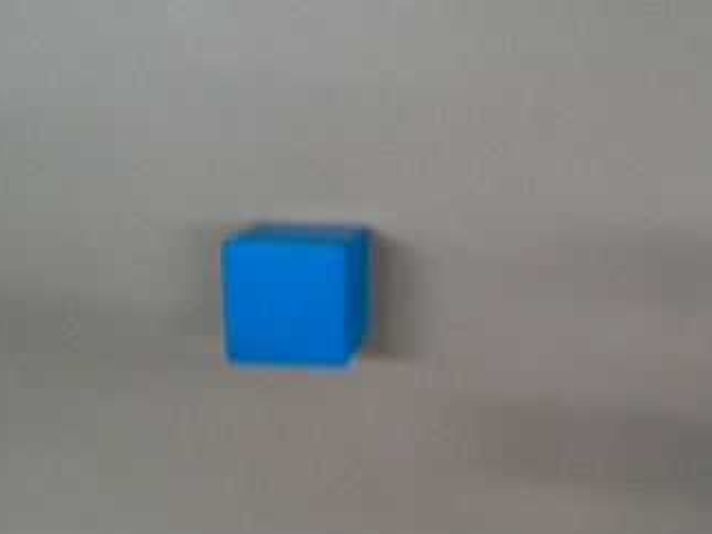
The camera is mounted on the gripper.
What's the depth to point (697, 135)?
33.9 centimeters.

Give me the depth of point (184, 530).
That's 42.4 centimeters.

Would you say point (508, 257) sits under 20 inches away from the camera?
yes

